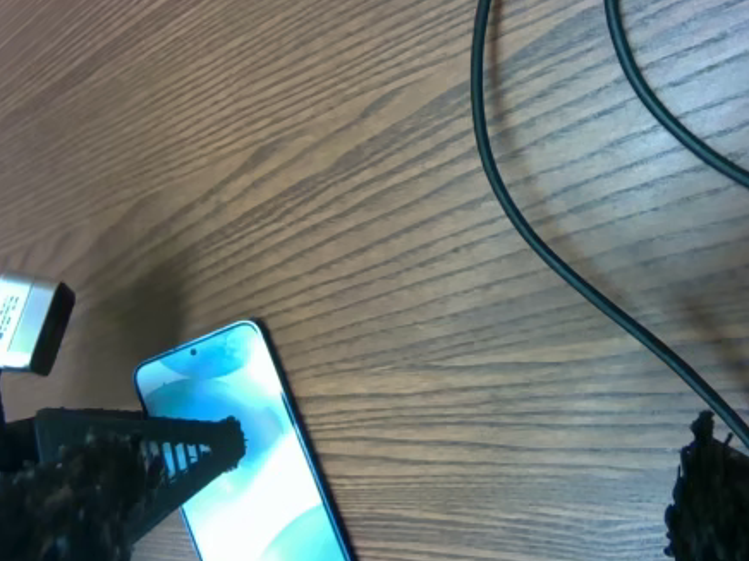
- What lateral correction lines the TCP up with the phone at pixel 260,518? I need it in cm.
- left 8.5 centimeters
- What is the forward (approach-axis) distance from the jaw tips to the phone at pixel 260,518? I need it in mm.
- 144 millimeters
